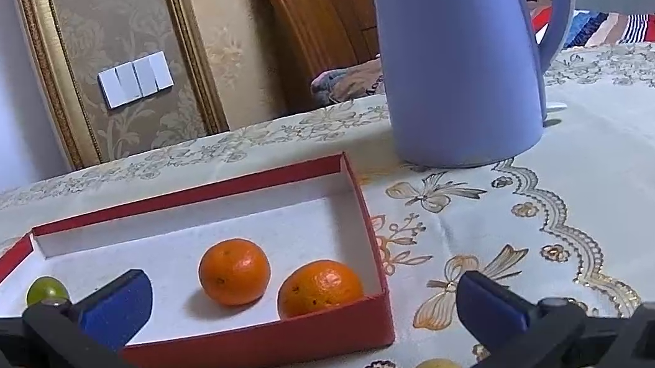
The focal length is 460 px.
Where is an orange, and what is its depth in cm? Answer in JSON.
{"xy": [235, 270], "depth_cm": 26.8}
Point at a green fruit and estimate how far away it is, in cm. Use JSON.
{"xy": [45, 287], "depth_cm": 29.8}
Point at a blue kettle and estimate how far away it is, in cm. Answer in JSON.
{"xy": [463, 58], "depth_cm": 36.3}
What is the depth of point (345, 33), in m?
1.36
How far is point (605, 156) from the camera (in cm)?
32.5
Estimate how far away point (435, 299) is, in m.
0.24
